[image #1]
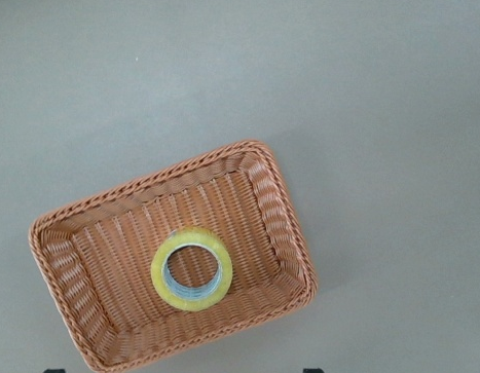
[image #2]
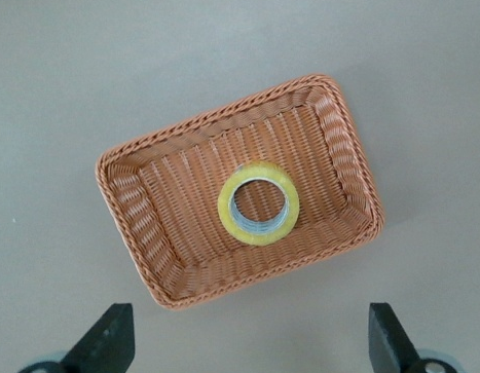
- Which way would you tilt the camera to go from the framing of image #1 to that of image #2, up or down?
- down
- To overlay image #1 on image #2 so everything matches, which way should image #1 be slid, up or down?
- up
